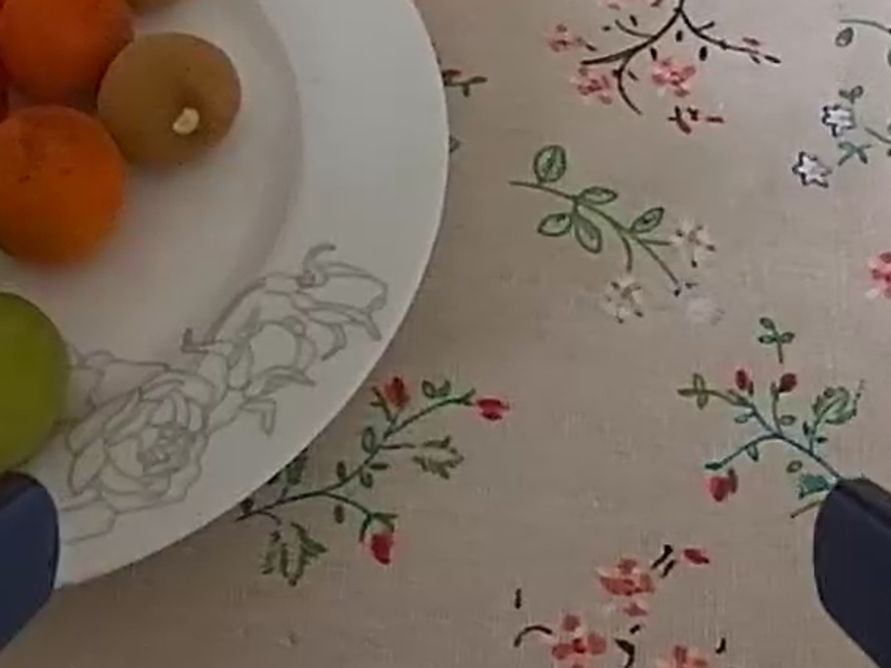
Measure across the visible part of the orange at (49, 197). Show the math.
Physical size ≈ 3.0 cm
Endpoints: (49, 107), (49, 262)
Size in the image = 262 - 107 = 155 px
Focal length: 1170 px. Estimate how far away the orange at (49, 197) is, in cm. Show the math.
Depth = focal length · physical size / size in the image = 1170 · 3.0 / 155 = 22.6 cm
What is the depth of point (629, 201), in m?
0.255
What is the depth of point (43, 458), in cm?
20.0
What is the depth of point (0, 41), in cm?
23.3
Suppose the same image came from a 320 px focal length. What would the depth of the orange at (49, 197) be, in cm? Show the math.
Depth = focal length · physical size / size in the image = 320 · 3.0 / 155 = 6.2 cm
